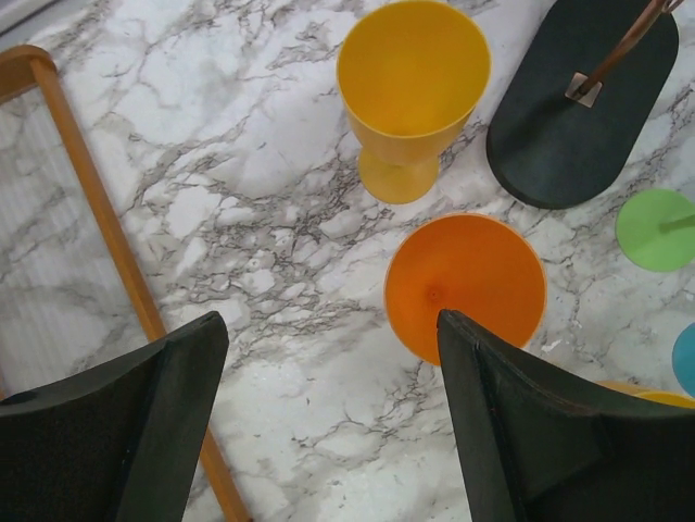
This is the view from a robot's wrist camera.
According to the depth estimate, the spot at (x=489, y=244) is 24.9 centimeters from the camera.
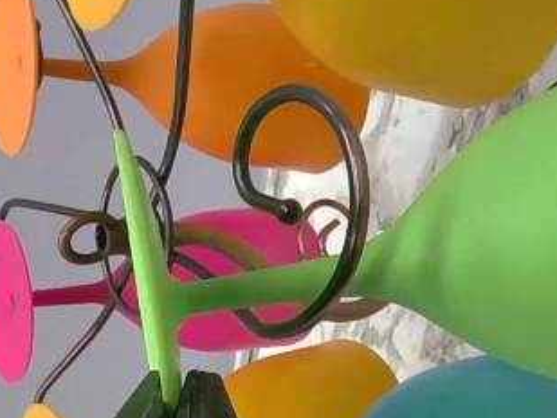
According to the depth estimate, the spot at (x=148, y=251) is 14.3 centimeters from the camera.
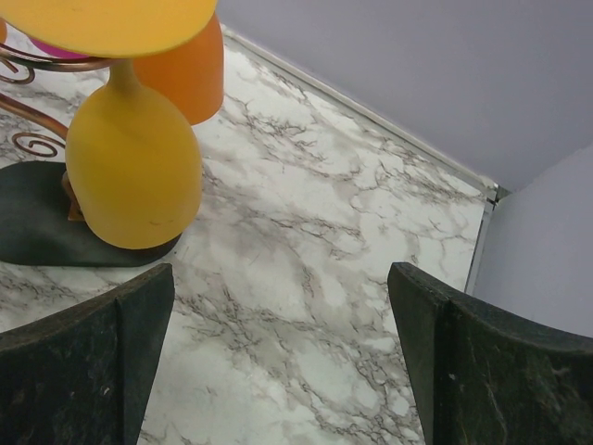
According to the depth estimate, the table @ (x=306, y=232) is 48.8 centimeters from the camera.
